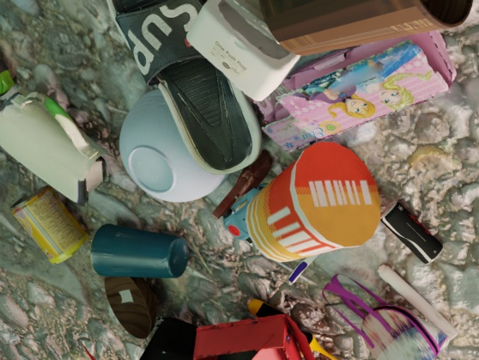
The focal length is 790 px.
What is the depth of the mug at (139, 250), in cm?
112.6
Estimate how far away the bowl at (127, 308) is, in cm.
120.7
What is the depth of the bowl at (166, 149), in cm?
99.0
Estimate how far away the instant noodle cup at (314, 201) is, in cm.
92.7
